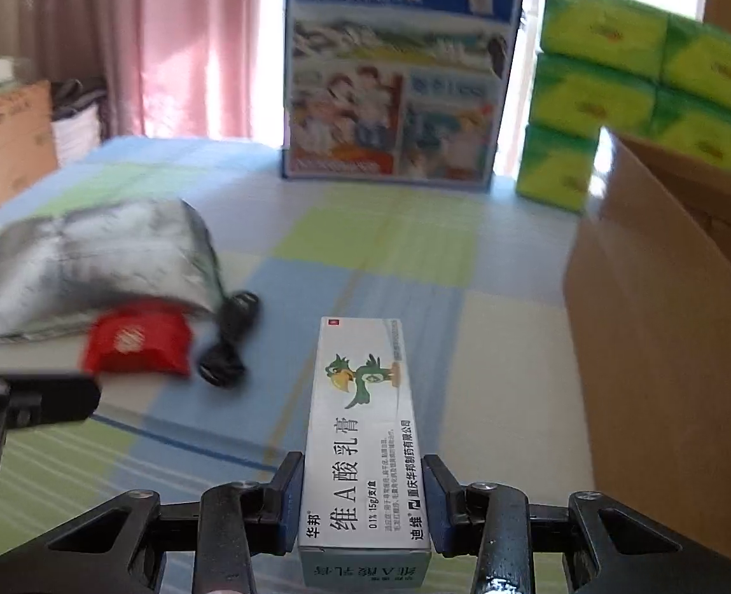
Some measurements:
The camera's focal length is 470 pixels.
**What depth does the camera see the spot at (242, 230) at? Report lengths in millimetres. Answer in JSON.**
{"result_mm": 384}

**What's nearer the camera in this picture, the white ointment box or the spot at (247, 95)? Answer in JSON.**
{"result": "white ointment box"}

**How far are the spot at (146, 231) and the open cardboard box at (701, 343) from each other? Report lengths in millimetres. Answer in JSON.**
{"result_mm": 291}

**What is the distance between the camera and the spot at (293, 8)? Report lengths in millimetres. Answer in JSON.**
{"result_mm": 382}

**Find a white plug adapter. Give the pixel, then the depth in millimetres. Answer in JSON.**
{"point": null, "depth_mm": null}

